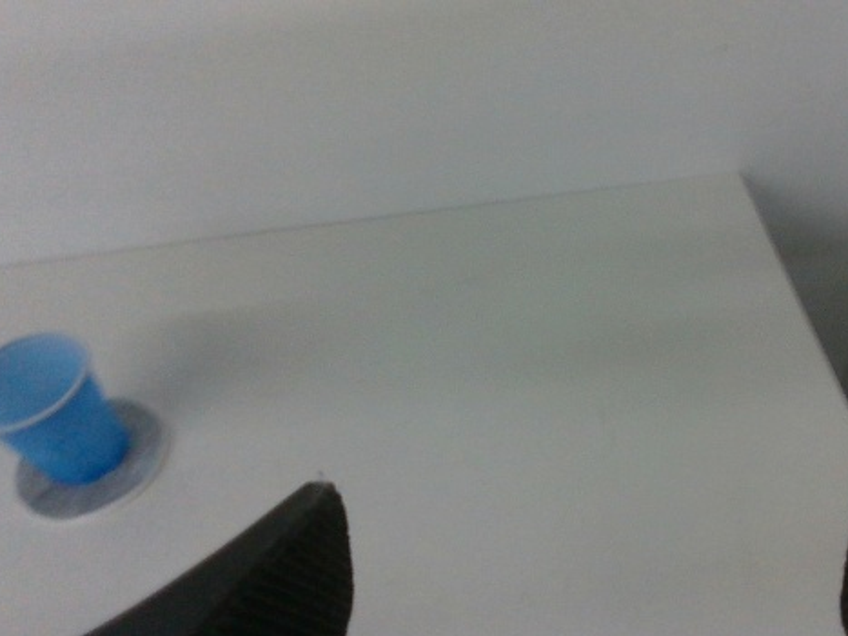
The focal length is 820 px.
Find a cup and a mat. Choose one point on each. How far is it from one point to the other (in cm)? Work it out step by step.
Cup: at (48, 409), depth ≈ 46.2 cm
Mat: at (140, 455), depth ≈ 52.4 cm
Difference across the image ≈ 4.1 cm
Depth difference = 52.4 - 46.2 = 6.2 cm
Total distance = √(difference across the image² + depth difference²) = √(4.1² + 6.2²) = 7.4 cm
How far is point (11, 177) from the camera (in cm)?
59.1
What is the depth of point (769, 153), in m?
0.671
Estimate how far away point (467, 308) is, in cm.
60.5
